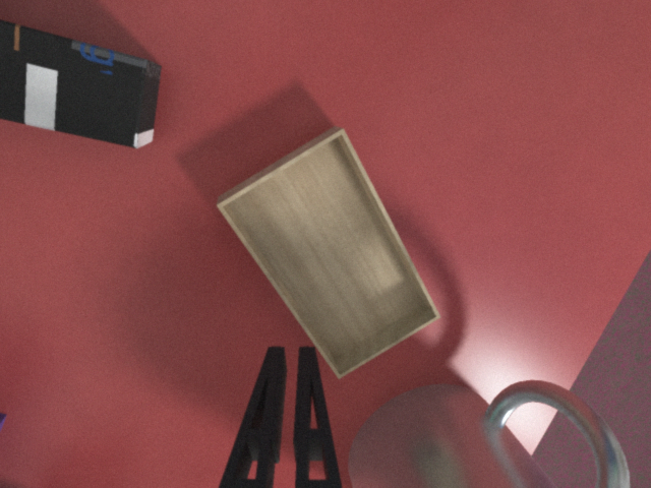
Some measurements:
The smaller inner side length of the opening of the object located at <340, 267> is 5.1 cm.
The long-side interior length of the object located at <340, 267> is 9.2 cm.
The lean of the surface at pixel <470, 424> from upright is 0 deg.
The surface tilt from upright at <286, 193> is 90 deg.
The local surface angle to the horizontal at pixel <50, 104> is 0 deg.
